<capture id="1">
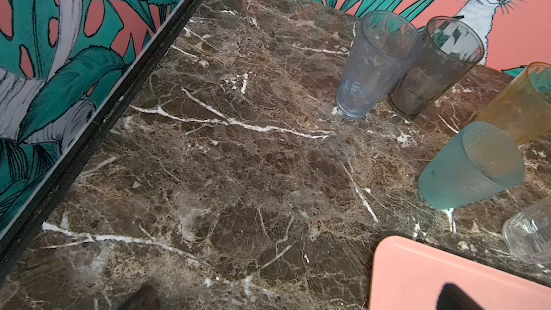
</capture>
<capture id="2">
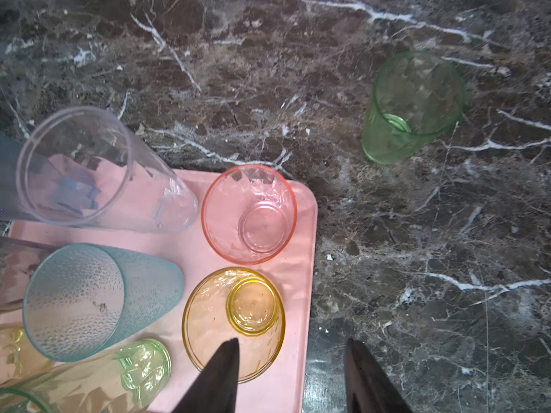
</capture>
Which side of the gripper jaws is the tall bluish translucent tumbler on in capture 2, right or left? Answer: left
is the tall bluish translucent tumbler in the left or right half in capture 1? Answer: right
